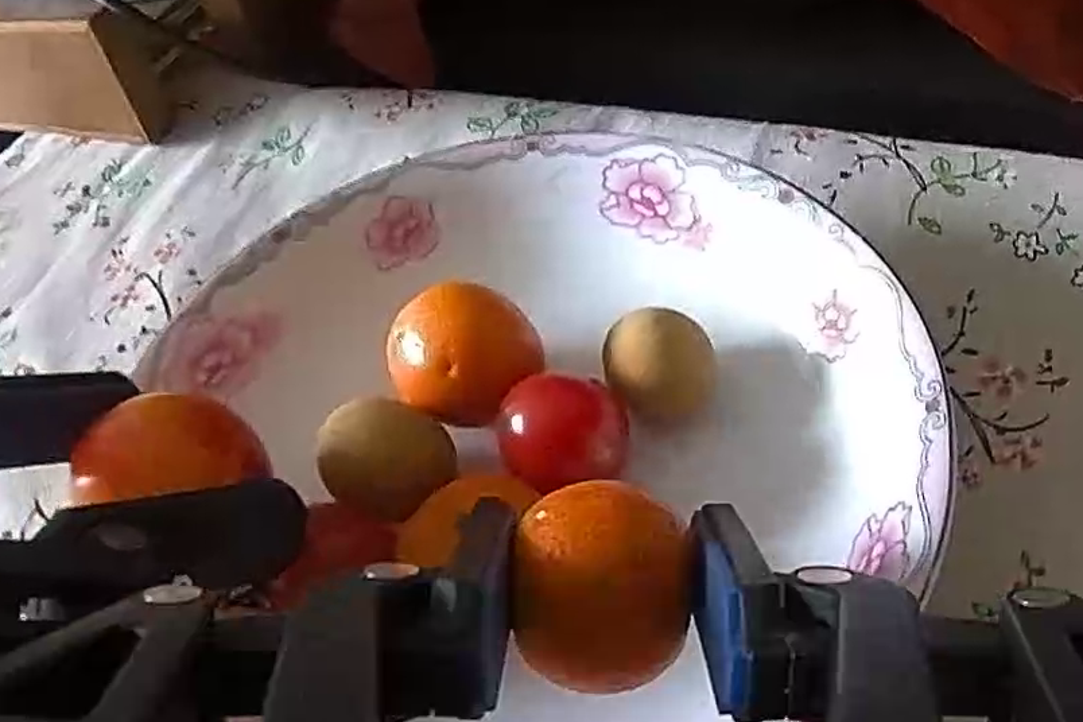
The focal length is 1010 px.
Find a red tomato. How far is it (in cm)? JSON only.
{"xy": [559, 430], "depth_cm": 20.0}
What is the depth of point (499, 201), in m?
0.261
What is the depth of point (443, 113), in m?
0.330
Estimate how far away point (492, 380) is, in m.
0.215
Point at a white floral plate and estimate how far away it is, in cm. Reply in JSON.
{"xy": [829, 437], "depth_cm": 20.3}
